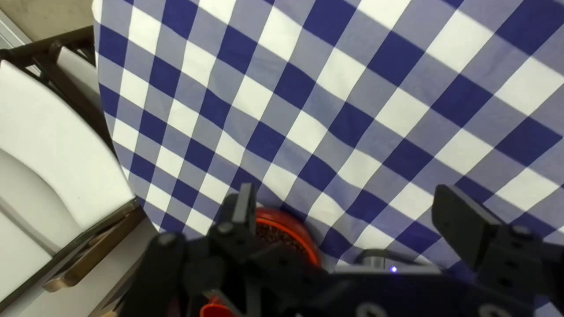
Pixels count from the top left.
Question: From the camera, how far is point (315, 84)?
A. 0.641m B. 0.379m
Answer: B.

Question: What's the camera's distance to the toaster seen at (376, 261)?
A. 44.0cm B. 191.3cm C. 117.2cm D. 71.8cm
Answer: A.

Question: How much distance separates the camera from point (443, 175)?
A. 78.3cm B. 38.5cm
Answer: B.

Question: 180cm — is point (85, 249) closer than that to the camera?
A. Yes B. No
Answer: A.

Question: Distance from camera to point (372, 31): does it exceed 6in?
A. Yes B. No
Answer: A.

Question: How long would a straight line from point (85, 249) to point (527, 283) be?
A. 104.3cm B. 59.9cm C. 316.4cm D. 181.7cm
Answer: A.

